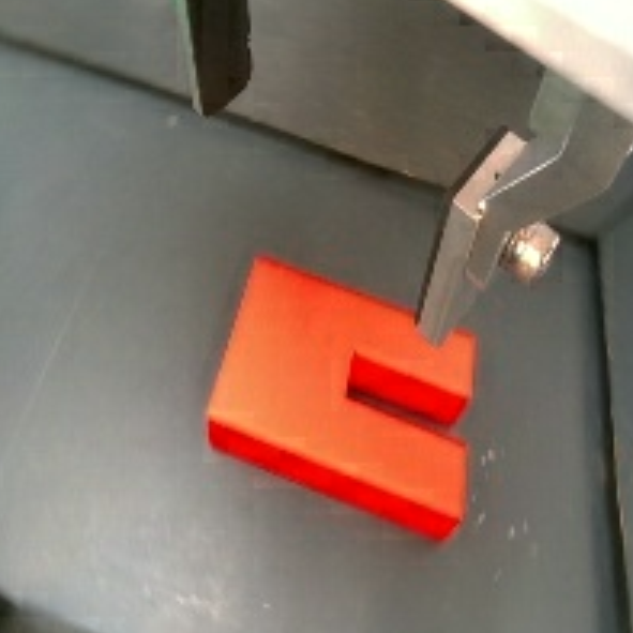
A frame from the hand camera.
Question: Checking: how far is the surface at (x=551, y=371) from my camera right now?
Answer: approximately 24.8 centimetres

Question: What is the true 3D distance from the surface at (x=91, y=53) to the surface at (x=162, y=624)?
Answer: approximately 24.2 centimetres

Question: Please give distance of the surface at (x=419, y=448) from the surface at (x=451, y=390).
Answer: approximately 2.6 centimetres

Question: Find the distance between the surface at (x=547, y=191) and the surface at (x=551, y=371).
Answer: approximately 17.1 centimetres

